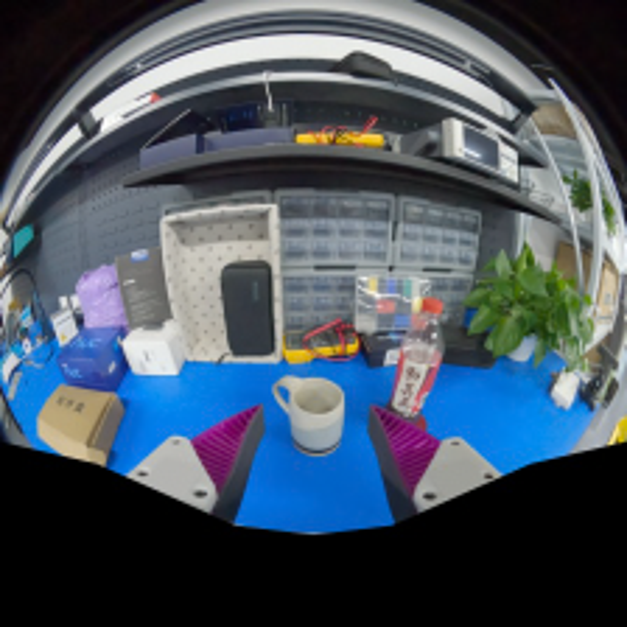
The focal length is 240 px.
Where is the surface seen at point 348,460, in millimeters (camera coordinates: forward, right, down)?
(325, 52, 229)

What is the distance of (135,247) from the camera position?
64.4 cm

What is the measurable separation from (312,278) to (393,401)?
343 mm

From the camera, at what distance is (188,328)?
54.9 centimetres

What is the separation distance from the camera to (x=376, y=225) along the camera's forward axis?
0.54 metres

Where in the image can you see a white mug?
[312, 412]

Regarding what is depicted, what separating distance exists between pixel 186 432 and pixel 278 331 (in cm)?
28.7

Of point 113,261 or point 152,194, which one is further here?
point 113,261

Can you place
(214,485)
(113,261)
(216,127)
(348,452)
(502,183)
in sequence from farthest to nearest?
(113,261), (216,127), (502,183), (348,452), (214,485)

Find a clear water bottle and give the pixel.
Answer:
[418, 365]

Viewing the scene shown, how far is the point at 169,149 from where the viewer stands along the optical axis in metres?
0.35

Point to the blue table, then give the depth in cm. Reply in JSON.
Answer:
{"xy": [505, 421], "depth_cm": 34.3}

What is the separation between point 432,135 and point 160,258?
647mm

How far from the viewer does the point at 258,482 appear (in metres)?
0.28

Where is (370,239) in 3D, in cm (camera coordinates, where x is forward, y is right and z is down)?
(55.2, 13.2, -17.2)

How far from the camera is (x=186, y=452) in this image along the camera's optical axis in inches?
3.08

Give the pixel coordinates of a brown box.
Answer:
[79, 421]

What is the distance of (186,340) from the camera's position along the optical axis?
52.9 centimetres

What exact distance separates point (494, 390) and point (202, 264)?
75.0 centimetres

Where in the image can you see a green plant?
[527, 303]

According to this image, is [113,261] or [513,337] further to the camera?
[113,261]

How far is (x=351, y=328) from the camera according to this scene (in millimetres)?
602
